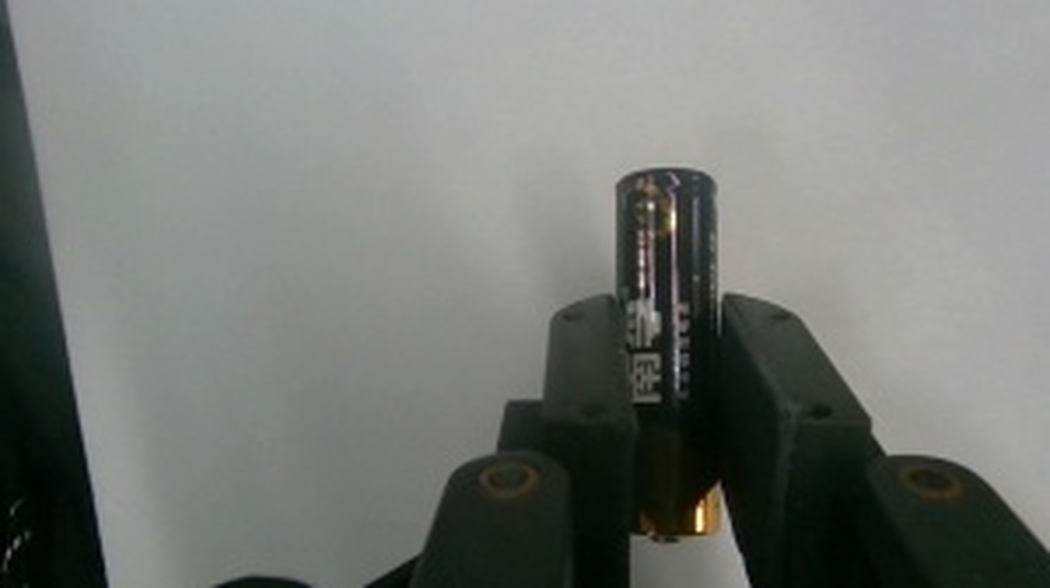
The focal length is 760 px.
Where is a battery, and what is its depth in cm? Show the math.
Location: (666, 197)
Opposite edges: (664, 169), (674, 536)
Span in the image = sqrt((674 - 664)^2 + (536 - 169)^2) = 367 px
Physical span ≈ 4.9 cm
Depth = focal length * physical span / span in the image = 760 * 4.9 / 367 = 10.1 cm
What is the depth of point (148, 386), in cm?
15.4
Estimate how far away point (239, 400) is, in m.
0.152
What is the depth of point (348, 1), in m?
0.170
